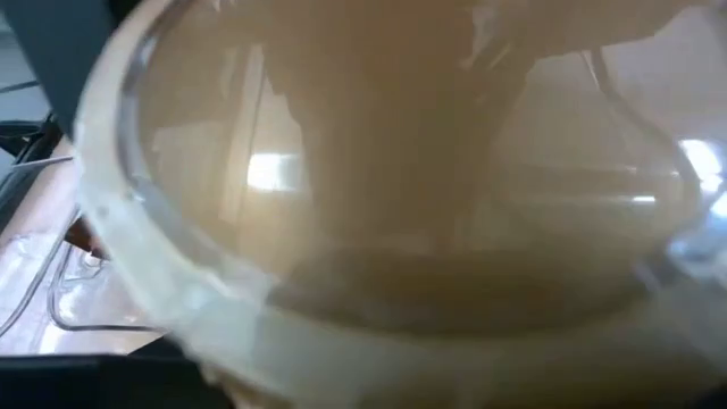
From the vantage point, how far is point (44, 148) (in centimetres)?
45.5

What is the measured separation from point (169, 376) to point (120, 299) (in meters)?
0.33

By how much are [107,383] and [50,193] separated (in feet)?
1.67

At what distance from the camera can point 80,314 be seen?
1.029 ft

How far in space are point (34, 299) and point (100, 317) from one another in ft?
0.28

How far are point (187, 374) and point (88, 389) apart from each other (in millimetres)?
15

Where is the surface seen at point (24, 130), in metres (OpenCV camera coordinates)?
(-0.429, -0.098, 0.457)

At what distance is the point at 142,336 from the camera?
28.8 cm

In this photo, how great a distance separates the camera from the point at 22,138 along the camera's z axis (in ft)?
1.50

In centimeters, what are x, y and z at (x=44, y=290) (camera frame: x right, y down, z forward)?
(-29.9, 7.6, 33.9)

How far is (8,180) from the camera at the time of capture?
425 millimetres

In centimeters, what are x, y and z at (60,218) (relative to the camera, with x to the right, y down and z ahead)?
(-32.7, 1.1, 39.0)

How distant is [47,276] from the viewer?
1.139 feet

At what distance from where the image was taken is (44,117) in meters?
0.47

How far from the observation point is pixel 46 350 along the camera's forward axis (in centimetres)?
30.1

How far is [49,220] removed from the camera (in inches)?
15.44
